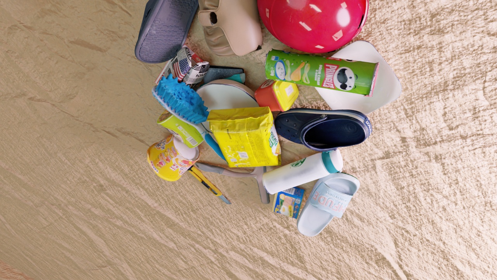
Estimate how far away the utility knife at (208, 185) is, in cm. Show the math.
Edge pixels: (190, 167), (228, 204)
Real size across the view ≈ 17.8 cm
Apparent size = √((228 − 190)² + (204 − 167)²) = 53 px
Focal length ≈ 360 px
Depth = focal length × real size ÷ apparent size = 360 × 17.8 ÷ 53 = 120.9 cm
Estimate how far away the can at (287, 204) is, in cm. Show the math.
Edge pixels: (295, 187), (288, 216)
Real size across the view ≈ 9.2 cm
Apparent size = √((295 − 288)² + (216 − 187)²) = 30 px
Depth = focal length × real size ÷ apparent size = 360 × 9.2 ÷ 30 = 110.4 cm
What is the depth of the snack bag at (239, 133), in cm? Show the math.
Edge pixels: (210, 131), (276, 131)
Real size across the view ≈ 17.1 cm
Apparent size = 276 − 210 = 66 px
Depth = focal length × real size ÷ apparent size = 360 × 17.1 ÷ 66 = 93.3 cm
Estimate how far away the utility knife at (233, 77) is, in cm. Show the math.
Edge pixels: (195, 89), (244, 81)
Real size across the view ≈ 13.2 cm
Apparent size = √((244 − 195)² + (89 − 81)²) = 50 px
Depth = focal length × real size ÷ apparent size = 360 × 13.2 ÷ 50 = 95.0 cm
